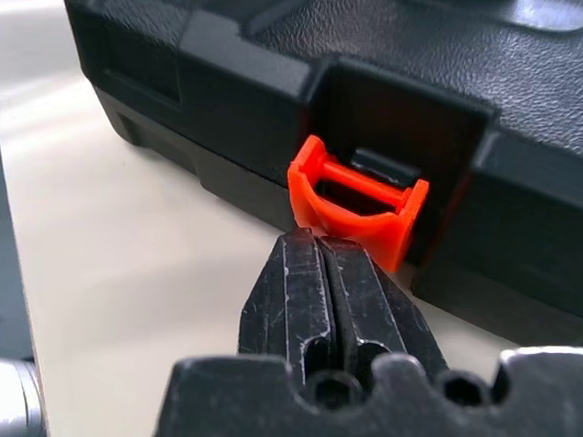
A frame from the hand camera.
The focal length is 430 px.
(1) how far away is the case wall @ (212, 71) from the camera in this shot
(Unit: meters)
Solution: From where the picture was taken, the case wall @ (212, 71) is about 0.107 m away.
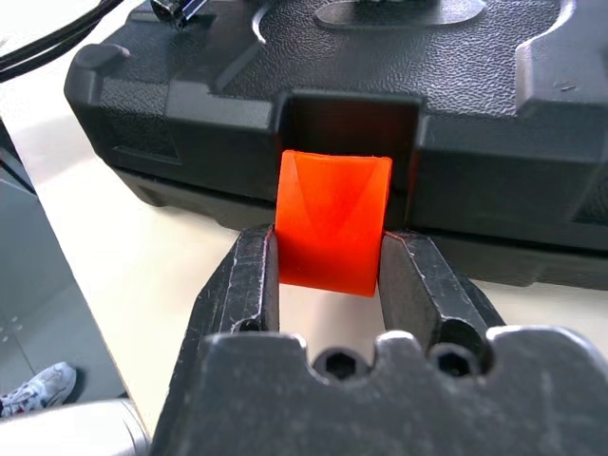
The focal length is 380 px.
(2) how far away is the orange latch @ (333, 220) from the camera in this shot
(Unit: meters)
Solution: From where the picture was taken, the orange latch @ (333, 220) is about 0.101 m away.
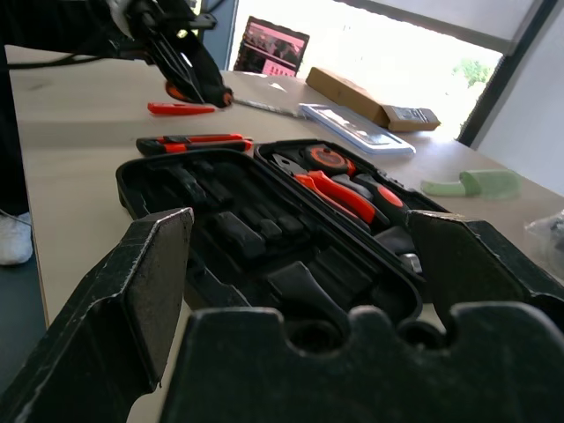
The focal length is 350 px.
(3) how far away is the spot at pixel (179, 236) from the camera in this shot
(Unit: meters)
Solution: From where the picture was taken, the spot at pixel (179, 236) is about 0.090 m away.
